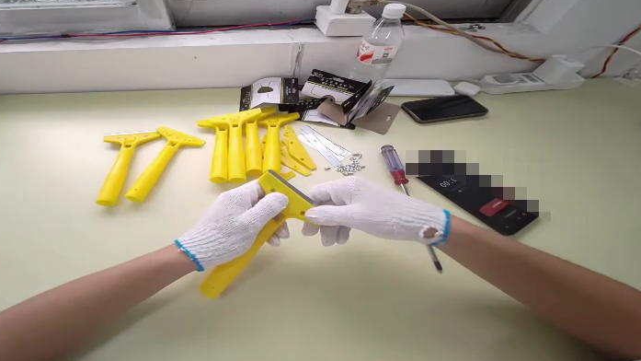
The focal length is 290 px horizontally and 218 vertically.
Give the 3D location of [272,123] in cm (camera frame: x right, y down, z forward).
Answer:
(-8.8, -13.9, 52.5)

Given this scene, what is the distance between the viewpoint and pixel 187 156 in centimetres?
47.2

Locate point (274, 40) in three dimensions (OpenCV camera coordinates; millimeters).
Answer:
(-82, -348, 498)

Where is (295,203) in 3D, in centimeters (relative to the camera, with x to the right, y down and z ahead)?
(-3.1, 3.4, 35.5)

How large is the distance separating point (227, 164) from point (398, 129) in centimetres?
33.4

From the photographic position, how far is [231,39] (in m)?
0.483

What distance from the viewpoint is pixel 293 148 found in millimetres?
508

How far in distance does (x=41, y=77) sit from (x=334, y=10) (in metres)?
0.623

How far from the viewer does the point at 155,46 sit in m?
0.433

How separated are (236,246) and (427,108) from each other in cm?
59.7

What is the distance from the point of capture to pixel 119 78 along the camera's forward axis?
500mm

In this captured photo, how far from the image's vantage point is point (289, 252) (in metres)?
0.425

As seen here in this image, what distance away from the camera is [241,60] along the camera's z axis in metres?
0.508

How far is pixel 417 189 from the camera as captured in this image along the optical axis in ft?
1.631

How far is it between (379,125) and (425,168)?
0.131 m

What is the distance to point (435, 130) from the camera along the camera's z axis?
1.975 feet

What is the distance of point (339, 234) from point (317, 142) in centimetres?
22.6
